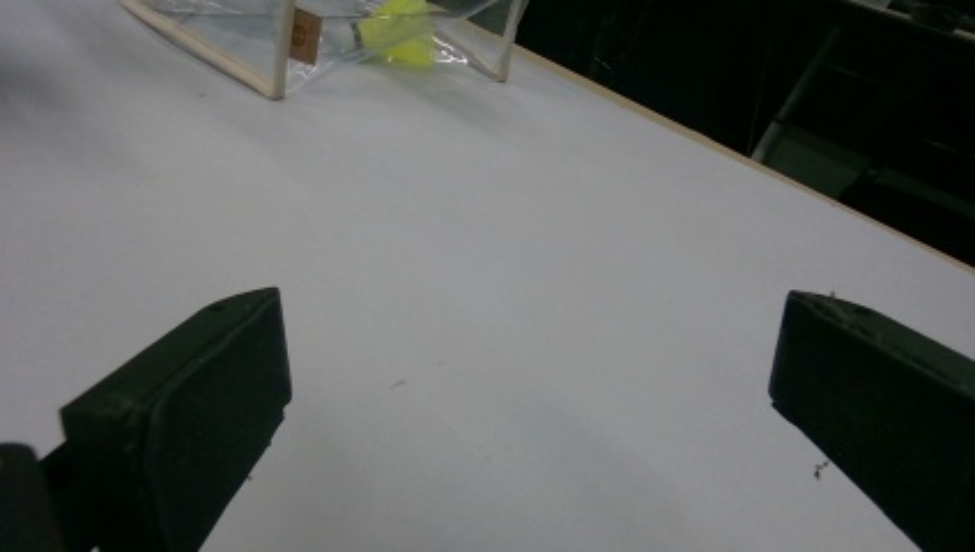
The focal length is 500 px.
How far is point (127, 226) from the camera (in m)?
0.215
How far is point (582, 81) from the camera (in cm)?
51.5
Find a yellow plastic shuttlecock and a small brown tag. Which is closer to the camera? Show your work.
Yellow plastic shuttlecock: pixel (380, 31), depth ≈ 40.8 cm
Small brown tag: pixel (306, 28), depth ≈ 32.0 cm
Depths: 32.0 < 40.8
Answer: small brown tag
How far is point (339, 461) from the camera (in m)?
0.156
